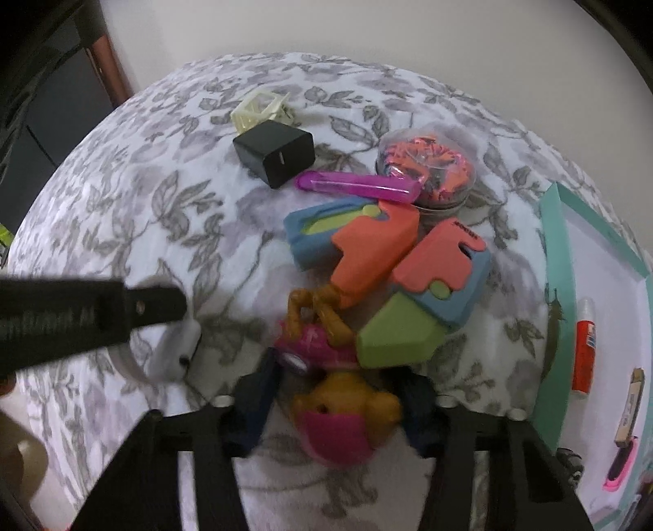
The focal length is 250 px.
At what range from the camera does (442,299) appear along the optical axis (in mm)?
101

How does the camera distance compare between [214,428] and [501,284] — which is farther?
[501,284]

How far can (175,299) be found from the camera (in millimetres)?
107

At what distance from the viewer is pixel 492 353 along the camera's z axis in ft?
0.397

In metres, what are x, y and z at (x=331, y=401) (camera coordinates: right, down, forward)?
(0.000, 0.042, 0.086)

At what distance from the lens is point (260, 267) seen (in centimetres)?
14.2

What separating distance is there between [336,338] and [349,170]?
13.0 centimetres

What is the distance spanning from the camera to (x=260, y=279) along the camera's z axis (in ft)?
0.457

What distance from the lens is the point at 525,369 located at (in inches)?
4.55

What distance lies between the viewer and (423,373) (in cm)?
11.9

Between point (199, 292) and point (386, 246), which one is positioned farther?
point (199, 292)

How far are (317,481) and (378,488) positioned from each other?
0.104ft

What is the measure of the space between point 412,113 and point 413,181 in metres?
0.139

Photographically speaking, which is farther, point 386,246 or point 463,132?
point 463,132

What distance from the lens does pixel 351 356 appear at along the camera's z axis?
98 millimetres

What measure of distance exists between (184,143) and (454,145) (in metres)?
0.255

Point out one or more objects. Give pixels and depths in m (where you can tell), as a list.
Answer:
- small pink toy (314, 347): 0.100 m
- teal tray (551, 253)
- magenta tube (359, 186): 0.133 m
- black charger (278, 153): 0.144 m
- round clear case (427, 167)
- glue bottle (584, 347)

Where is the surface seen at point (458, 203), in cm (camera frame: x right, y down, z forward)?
(8.3, -5.5, 14.2)
